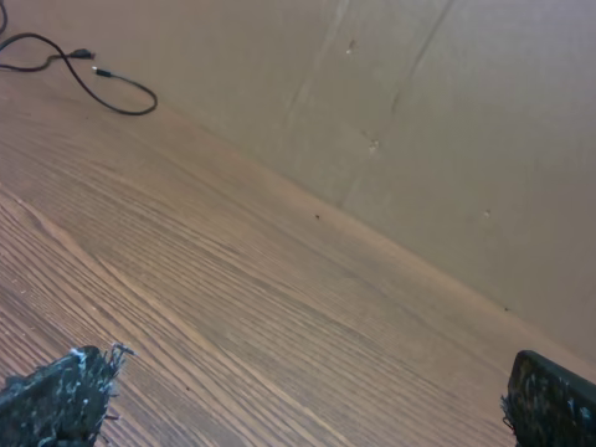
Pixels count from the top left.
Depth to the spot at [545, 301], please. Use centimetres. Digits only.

56.4

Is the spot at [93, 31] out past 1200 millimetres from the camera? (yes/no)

No.

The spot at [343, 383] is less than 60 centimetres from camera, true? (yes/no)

Yes.

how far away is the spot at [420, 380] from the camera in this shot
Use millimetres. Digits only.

384

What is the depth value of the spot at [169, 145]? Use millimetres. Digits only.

601

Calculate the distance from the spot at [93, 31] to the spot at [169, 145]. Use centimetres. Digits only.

36.6

